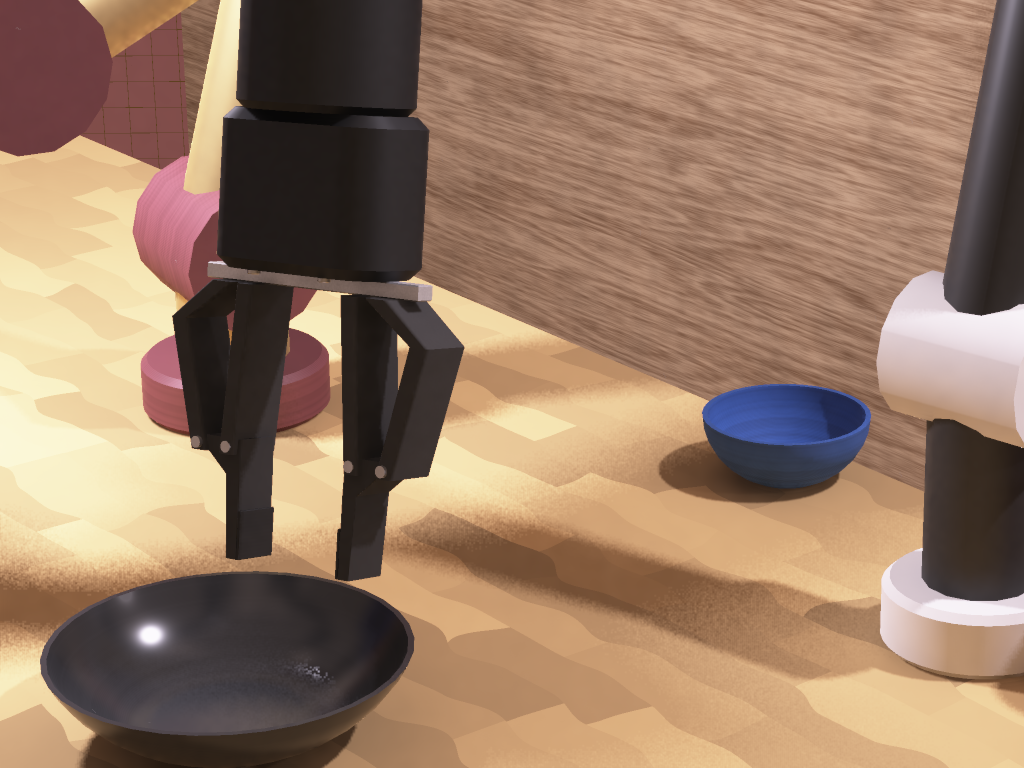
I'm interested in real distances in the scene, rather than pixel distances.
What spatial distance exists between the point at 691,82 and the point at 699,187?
0.279 ft

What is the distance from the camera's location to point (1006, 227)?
4.602 feet

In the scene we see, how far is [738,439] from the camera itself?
1.654 m

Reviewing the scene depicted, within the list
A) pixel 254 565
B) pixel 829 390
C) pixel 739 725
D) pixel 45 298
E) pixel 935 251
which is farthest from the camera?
pixel 935 251

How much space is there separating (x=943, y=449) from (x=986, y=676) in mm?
115

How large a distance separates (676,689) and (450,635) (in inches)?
5.13

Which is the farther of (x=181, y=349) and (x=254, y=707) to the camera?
(x=254, y=707)

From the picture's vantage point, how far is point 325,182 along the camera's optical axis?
106.3 cm

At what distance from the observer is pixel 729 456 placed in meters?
1.667

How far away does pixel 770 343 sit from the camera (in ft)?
7.628

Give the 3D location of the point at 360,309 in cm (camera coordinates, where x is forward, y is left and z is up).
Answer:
(107.3, 5.5, 2.7)

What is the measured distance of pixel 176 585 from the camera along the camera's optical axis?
148.0 cm

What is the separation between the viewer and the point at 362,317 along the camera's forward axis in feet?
3.523

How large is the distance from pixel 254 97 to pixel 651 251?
1.369 meters

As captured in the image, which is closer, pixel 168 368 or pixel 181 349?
pixel 181 349

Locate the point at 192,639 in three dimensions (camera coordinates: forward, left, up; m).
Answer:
(1.473, 0.160, -0.128)

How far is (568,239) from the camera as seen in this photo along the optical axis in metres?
2.510

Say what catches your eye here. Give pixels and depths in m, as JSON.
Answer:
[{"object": "bowl", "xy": [786, 419], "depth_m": 1.733}]
